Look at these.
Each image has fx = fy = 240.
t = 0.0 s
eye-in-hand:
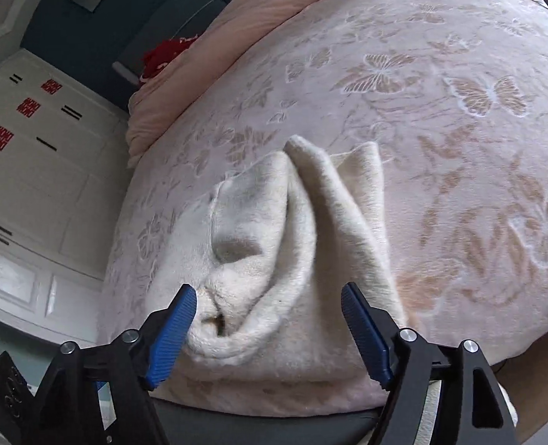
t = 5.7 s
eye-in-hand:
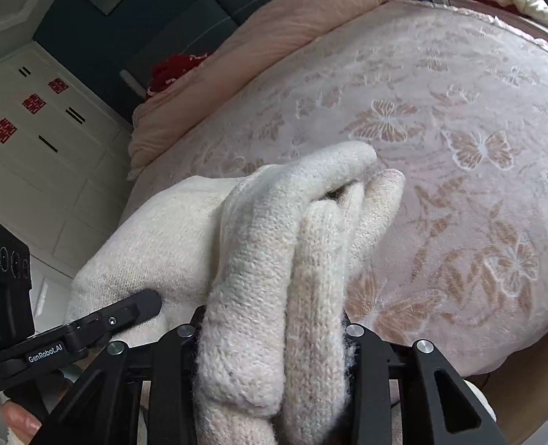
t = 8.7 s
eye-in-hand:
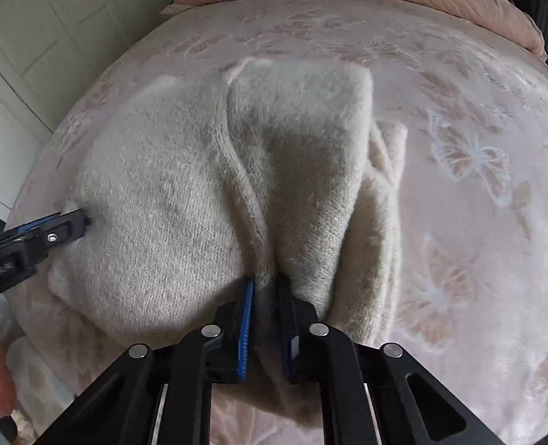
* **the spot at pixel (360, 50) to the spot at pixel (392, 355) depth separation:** 9.6 in
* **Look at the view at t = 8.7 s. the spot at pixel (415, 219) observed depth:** 6.7 in
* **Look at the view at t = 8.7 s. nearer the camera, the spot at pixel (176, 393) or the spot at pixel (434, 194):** the spot at pixel (176, 393)
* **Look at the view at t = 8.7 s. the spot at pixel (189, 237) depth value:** 5.0 in
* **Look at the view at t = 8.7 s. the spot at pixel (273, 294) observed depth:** 4.6 in
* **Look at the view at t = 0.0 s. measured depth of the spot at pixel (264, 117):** 16.3 in
